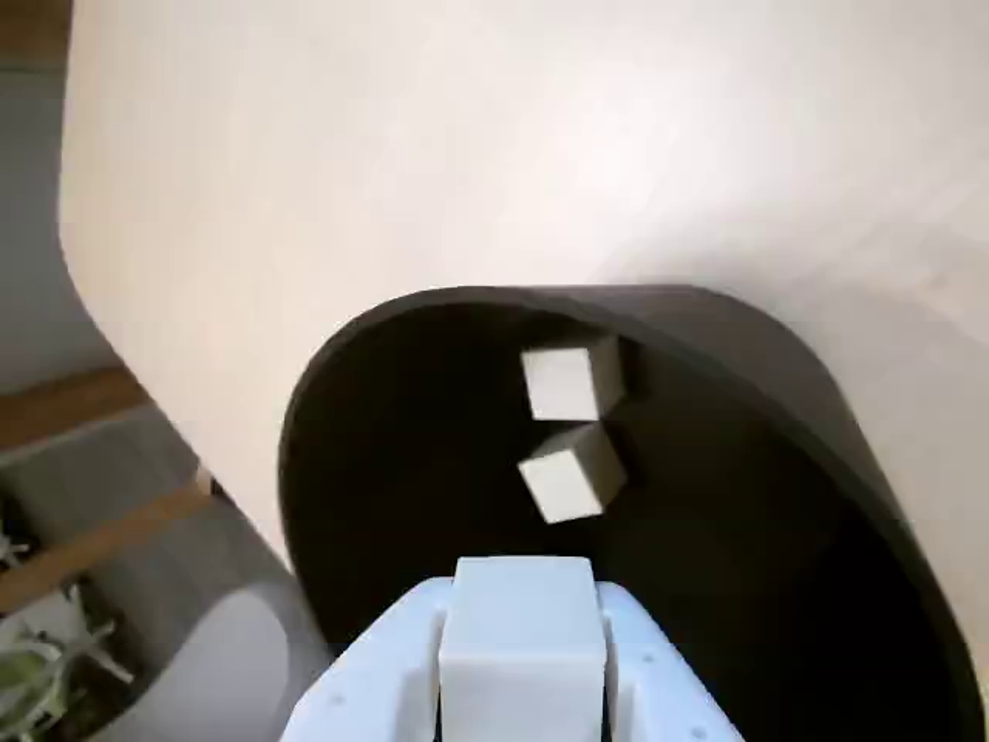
Hey, the place where the black pot at x=784, y=529 is: how would the white block at x=575, y=472 have to move to get there, in the camera's left/right, up/down and forward/back? Answer: 5.3 centimeters right, then 1.5 centimeters down, then 0.6 centimeters back
Is the black pot at x=784, y=529 on the right-hand or left-hand side of the small block at x=575, y=382 in this picture? Answer: right
Would the gripper, opening to 1 centimeter, be too small for the white block at x=575, y=472? Answer: yes
Hey, in this wrist-cam shot, is the black pot at x=784, y=529 down or up from the small block at x=575, y=382? Answer: down
